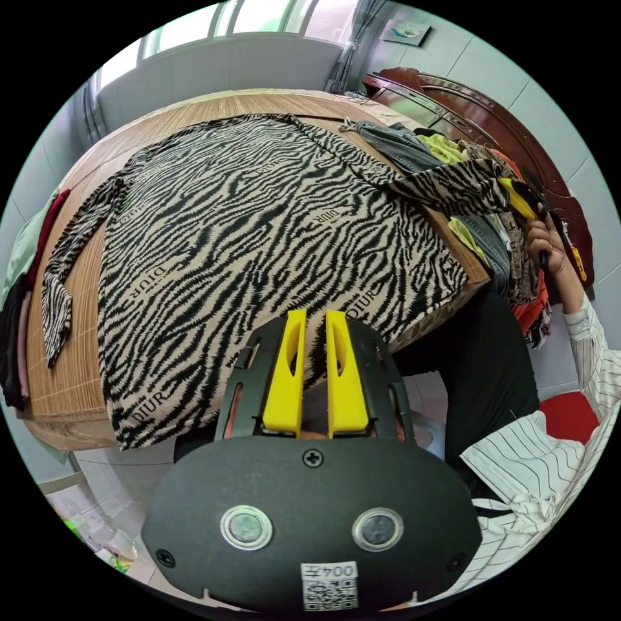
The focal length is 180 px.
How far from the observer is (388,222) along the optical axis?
0.33 metres

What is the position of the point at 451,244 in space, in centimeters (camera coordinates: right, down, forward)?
(34.1, -17.8, 35.9)

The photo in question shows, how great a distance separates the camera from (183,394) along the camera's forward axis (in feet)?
0.56

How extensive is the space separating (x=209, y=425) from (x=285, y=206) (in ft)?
1.16

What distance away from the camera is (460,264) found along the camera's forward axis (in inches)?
13.55

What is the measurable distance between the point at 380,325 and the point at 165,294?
303mm

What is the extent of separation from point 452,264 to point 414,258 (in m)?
0.11

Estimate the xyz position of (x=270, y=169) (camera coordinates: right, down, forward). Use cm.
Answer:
(-9.8, -32.3, 32.0)

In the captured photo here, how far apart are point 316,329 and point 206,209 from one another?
0.28m

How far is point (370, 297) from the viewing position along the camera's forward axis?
25.9 cm

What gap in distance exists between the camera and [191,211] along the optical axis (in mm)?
251

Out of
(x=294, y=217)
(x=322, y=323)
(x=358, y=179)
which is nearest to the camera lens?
(x=322, y=323)

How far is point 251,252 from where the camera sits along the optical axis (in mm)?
249

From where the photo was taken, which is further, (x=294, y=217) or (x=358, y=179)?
(x=358, y=179)

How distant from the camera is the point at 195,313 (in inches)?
8.03

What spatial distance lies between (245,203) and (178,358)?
0.27 m

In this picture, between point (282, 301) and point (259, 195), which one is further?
point (259, 195)

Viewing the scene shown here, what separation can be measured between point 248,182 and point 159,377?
374 mm

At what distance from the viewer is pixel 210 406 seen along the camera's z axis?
17.6 centimetres

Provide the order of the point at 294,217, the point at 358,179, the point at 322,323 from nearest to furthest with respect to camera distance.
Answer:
the point at 322,323
the point at 294,217
the point at 358,179

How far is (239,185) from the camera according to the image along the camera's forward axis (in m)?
0.29

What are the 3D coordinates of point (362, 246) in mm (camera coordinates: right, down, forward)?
(81, -118, 290)

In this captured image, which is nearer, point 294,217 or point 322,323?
point 322,323
